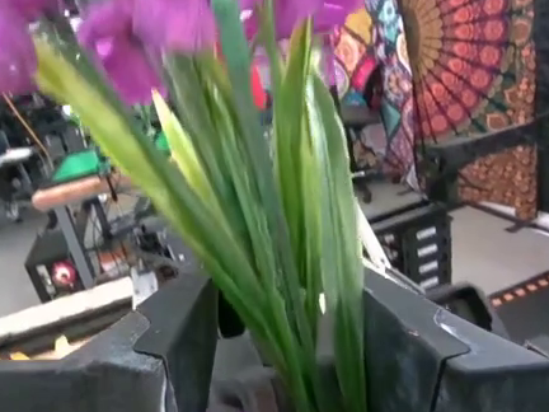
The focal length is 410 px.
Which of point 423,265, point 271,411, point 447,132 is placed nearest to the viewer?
point 271,411

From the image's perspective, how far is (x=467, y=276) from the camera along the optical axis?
215.6 centimetres

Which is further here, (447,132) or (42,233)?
(447,132)

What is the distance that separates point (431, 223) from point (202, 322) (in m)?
0.92

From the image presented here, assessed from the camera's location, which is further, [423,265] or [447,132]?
[447,132]

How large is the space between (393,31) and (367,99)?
1.920ft

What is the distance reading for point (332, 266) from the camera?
0.09 meters

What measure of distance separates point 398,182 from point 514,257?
127.2 centimetres

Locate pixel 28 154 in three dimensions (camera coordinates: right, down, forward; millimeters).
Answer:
(-2214, -463, 3501)

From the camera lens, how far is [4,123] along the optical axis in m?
3.44

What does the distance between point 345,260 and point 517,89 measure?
2.61 metres

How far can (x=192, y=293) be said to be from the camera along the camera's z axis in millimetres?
81

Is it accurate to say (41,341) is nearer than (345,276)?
No

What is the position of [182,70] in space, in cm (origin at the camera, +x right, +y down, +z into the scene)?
(-1.9, -2.8, 8.3)

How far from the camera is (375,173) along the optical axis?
3.62 m

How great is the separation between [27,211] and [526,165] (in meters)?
4.04

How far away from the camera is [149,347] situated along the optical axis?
0.06 m

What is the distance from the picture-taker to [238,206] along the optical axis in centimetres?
9.0

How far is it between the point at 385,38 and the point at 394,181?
1.09 metres

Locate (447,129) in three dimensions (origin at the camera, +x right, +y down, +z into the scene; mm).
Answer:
(1123, -502, 2795)

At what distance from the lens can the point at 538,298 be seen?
1.90 metres

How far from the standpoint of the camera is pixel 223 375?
14.7cm

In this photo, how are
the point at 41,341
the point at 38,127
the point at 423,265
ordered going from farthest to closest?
the point at 38,127, the point at 423,265, the point at 41,341
